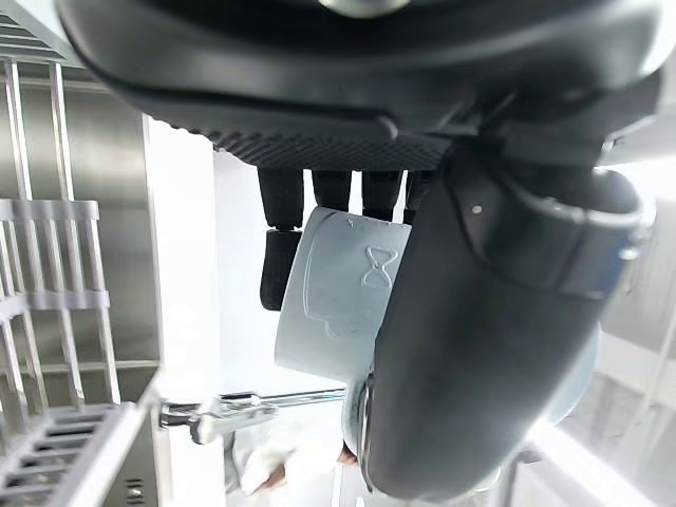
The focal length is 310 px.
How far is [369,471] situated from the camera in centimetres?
8.0

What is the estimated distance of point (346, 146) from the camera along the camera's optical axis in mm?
70

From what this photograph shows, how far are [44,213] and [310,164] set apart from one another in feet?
0.94

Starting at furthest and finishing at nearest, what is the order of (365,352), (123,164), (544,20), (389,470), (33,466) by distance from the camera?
(123,164)
(33,466)
(365,352)
(389,470)
(544,20)

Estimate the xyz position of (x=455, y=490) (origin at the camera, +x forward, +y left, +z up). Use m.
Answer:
(0.069, -0.022, -0.048)

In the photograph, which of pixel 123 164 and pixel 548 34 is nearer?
pixel 548 34

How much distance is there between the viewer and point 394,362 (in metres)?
0.06

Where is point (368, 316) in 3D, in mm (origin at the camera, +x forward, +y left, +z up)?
(100, -4, -15)

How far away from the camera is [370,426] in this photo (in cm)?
7.5

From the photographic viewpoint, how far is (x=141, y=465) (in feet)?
1.31

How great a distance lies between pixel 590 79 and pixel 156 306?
47.6 centimetres

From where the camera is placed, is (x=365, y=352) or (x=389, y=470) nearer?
(x=389, y=470)

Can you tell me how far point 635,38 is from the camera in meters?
0.04

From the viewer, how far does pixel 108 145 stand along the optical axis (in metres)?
0.36

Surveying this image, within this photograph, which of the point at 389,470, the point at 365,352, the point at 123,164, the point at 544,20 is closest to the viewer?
the point at 544,20

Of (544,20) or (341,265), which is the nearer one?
(544,20)

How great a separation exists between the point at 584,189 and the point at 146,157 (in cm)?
45.5

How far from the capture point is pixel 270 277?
126mm

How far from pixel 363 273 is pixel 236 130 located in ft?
0.19

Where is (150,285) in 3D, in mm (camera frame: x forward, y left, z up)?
(403, 261, -19)

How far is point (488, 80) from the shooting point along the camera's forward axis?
4.1 centimetres

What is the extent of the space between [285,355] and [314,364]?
0.033ft
